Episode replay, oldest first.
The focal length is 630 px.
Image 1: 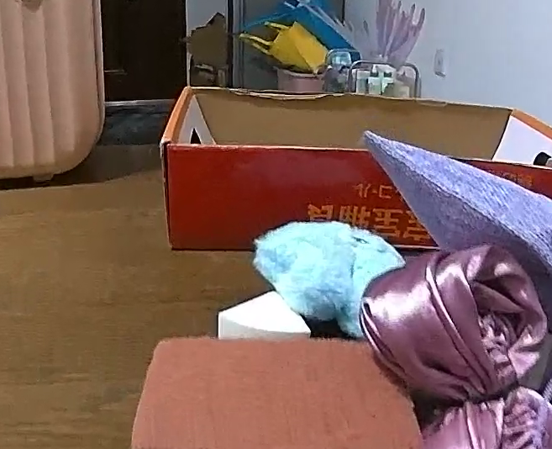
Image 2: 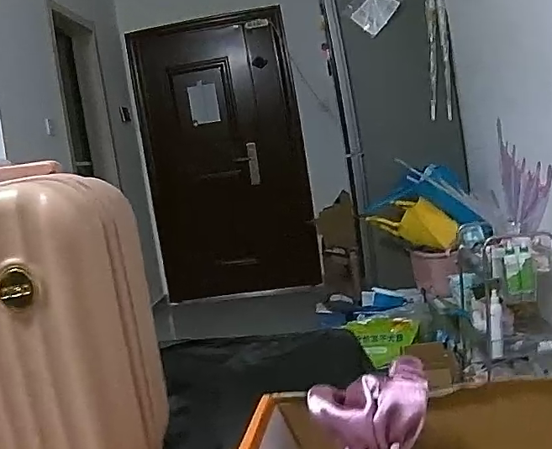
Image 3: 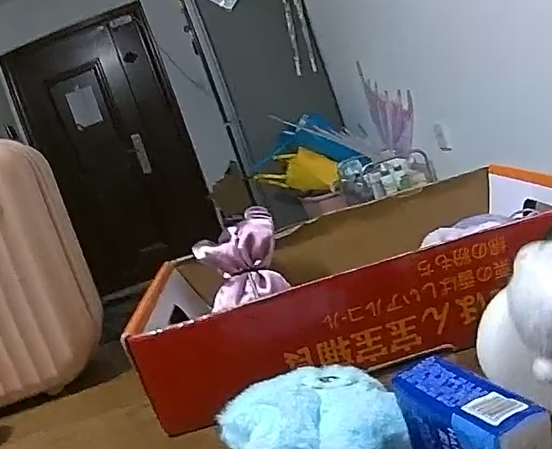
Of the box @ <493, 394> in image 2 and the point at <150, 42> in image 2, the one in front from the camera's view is the box @ <493, 394> in image 2.
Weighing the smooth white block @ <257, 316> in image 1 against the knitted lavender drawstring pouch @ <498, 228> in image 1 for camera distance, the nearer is the knitted lavender drawstring pouch.
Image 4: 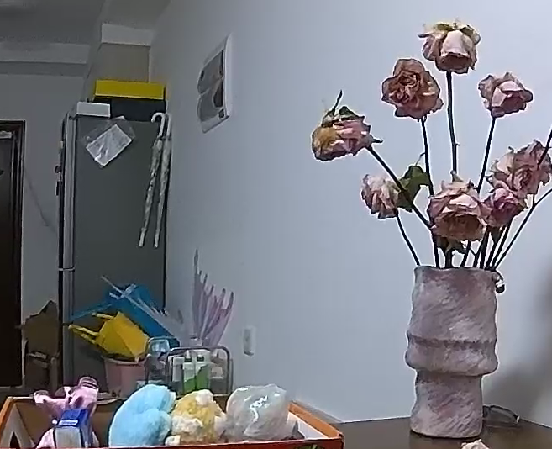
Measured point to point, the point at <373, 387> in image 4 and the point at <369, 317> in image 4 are 165 mm apart.
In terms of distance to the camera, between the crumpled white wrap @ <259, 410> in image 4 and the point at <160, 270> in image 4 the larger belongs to the point at <160, 270> in image 4.
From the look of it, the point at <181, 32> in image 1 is 4673 mm from the camera.
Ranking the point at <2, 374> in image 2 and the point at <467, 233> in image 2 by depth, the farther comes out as the point at <467, 233> in image 2.
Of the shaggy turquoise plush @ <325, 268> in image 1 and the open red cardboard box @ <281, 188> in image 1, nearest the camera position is the shaggy turquoise plush.
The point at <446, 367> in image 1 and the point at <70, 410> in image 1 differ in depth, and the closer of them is the point at <446, 367> in image 1.
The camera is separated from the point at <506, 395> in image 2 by 391 mm.
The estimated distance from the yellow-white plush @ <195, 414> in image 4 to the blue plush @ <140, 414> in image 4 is 54 mm.
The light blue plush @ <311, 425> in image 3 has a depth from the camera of 267 mm.
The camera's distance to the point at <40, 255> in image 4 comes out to 4738 mm.
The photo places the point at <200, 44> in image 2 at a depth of 4625 mm.
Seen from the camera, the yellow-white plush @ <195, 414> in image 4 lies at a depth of 569 mm.
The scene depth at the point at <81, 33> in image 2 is 3849 mm.
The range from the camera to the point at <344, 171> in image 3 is 2454 mm.
